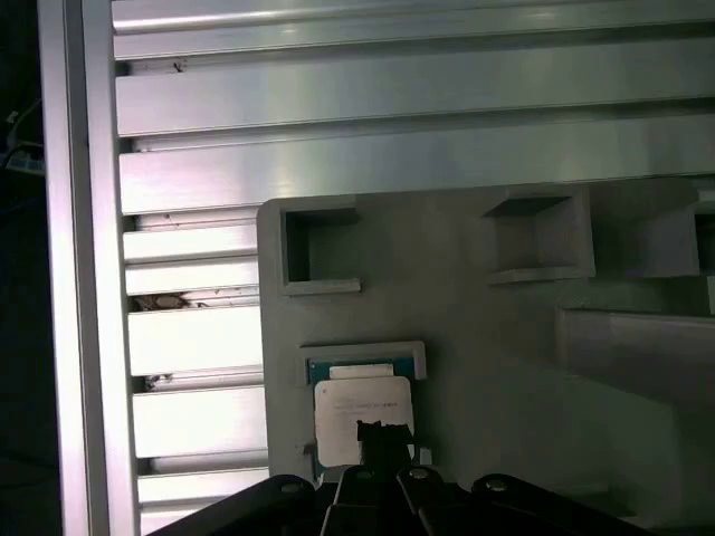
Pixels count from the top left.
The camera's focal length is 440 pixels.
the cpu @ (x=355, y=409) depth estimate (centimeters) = 19.5
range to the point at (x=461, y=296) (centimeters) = 21.2
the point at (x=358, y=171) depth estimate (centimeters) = 22.0
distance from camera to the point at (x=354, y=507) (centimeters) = 9.3
